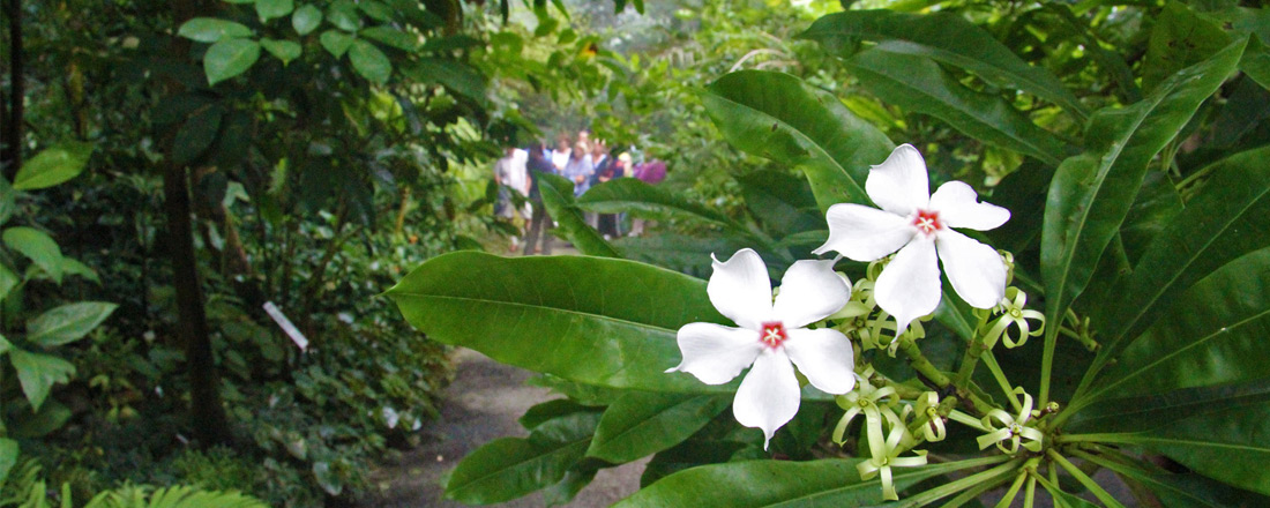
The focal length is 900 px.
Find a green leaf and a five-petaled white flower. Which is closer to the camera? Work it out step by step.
Green leaf: at (562, 315), depth: about 35.0 cm
Five-petaled white flower: at (771, 338), depth: about 30.1 cm
Comparison: 30.1 < 35.0
Closer: five-petaled white flower
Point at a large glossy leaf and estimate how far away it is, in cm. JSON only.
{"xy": [1113, 178], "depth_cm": 37.8}
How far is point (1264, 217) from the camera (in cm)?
35.7
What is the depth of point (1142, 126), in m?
0.380
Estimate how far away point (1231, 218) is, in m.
0.362
